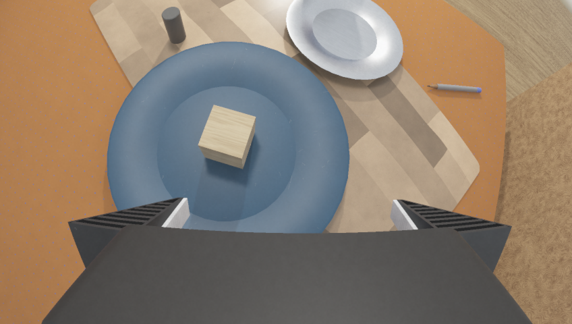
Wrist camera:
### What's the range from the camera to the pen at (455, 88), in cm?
Around 34.5 centimetres.

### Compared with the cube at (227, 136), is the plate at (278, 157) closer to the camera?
No.

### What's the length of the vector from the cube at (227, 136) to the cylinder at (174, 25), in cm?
Around 15.9 centimetres.

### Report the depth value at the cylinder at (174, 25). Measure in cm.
Around 27.5 centimetres.

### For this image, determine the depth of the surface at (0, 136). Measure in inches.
Around 9.6 inches.

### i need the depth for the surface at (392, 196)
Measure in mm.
Around 295 millimetres.

